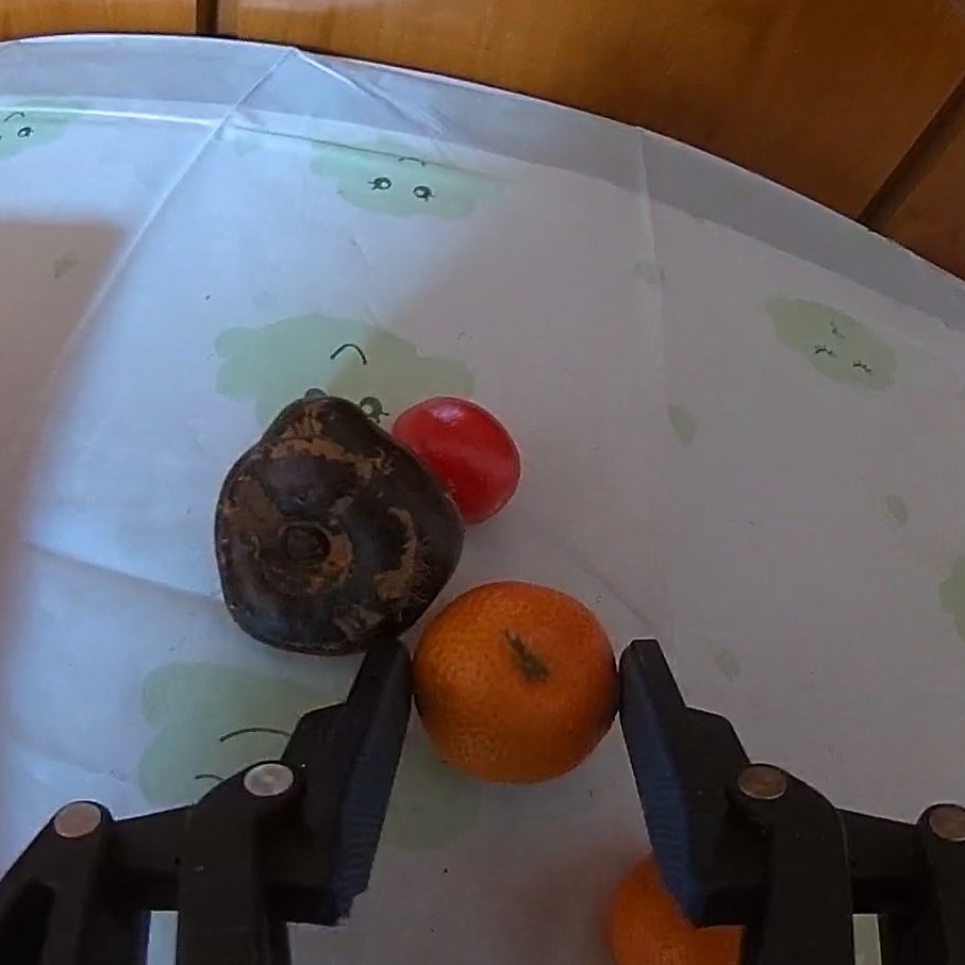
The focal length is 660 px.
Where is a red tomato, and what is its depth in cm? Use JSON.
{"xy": [461, 439], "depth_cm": 14.2}
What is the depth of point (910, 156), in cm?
29.0
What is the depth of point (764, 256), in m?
0.26
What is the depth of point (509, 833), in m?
0.12
